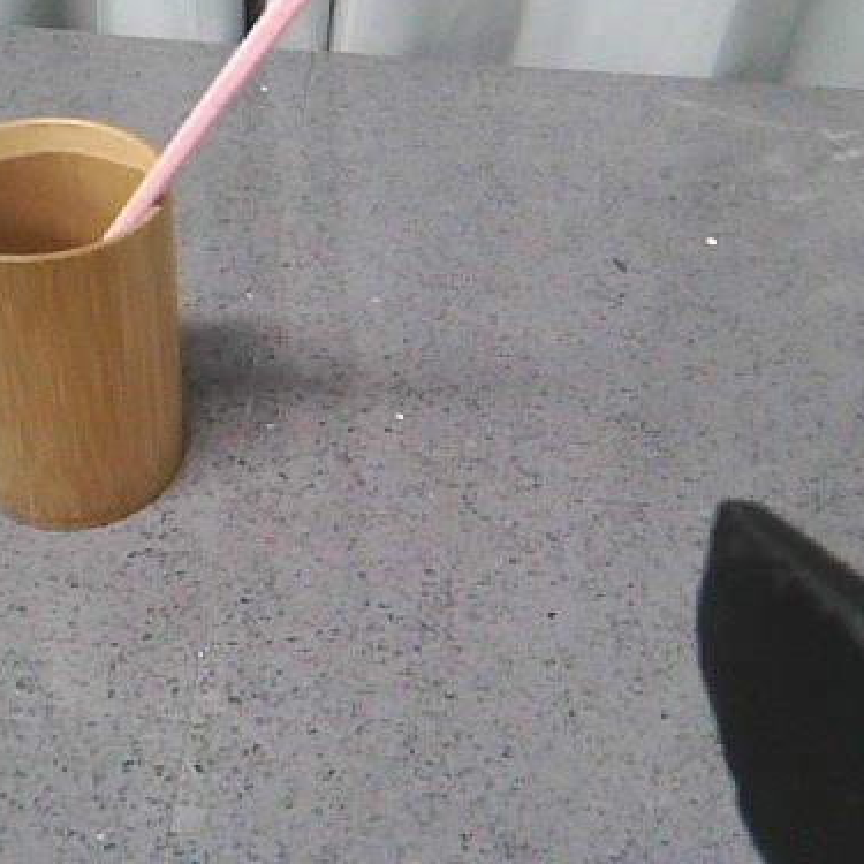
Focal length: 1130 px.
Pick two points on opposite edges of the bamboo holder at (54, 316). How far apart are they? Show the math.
True span ≈ 14.6 cm
Edge pixels: (13, 121), (120, 515)
Apparent span = sqrt((120 - 13)^2 + (515 - 121)^2) = 408 px
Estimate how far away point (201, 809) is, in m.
0.342
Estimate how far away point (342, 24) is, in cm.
69.8
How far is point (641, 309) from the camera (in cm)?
53.0
